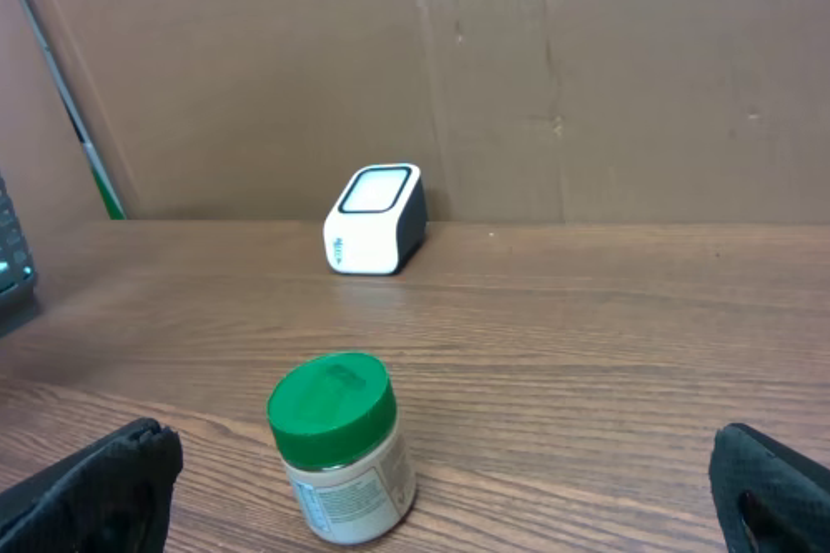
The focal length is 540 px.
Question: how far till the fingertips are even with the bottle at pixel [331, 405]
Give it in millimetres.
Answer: 144mm.

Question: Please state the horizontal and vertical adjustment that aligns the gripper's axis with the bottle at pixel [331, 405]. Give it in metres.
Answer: 0.063m to the left / 0.114m down.

